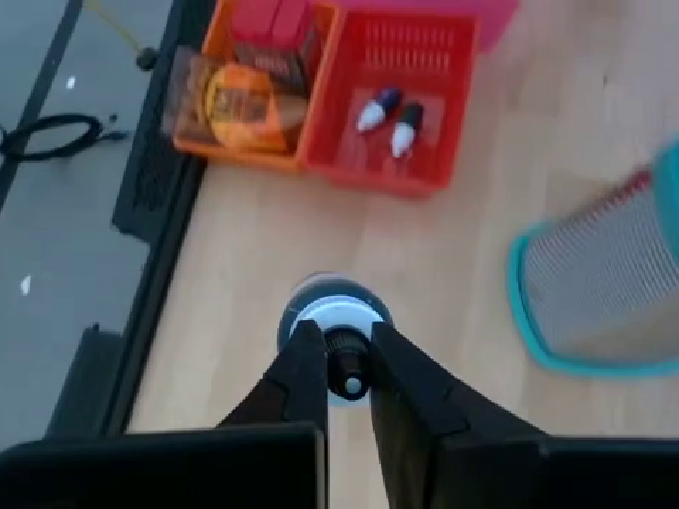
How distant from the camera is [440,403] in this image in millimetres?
68

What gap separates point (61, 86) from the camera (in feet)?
4.941

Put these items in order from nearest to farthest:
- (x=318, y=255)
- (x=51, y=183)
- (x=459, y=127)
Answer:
(x=459, y=127) → (x=318, y=255) → (x=51, y=183)

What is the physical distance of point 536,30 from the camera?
1.391ft

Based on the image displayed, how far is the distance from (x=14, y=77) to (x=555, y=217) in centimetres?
187.1

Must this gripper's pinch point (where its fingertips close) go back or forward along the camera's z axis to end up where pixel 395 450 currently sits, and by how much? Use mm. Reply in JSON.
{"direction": "back", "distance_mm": 33}

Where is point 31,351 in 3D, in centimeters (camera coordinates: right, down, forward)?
(-90.6, 28.6, 126.9)

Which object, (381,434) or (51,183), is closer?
(381,434)

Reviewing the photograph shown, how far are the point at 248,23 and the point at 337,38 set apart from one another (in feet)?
0.241

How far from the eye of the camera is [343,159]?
1.343 ft

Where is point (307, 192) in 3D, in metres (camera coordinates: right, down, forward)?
(-0.029, -0.054, 0.407)

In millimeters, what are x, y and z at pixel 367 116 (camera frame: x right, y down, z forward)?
(23, -119, 400)

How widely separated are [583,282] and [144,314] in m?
0.324

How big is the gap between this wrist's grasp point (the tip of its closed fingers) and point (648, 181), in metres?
0.173

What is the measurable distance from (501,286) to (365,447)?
16.4 cm

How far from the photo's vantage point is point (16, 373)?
1.257m

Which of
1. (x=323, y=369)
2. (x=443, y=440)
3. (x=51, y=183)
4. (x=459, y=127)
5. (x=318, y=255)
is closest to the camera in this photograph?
(x=443, y=440)

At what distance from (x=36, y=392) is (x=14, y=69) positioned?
45.09 inches

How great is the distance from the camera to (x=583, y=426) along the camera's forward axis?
33.8cm

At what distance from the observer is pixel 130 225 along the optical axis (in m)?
0.725

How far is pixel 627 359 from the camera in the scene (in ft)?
1.035

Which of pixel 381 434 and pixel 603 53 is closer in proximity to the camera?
pixel 381 434

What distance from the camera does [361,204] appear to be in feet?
1.310

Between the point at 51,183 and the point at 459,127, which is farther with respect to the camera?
the point at 51,183

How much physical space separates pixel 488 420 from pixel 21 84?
196.4cm

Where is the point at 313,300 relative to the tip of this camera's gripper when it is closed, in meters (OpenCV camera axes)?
(-0.009, -0.008, 0.011)

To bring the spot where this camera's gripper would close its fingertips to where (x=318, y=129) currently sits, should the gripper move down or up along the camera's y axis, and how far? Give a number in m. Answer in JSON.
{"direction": "up", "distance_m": 0.120}
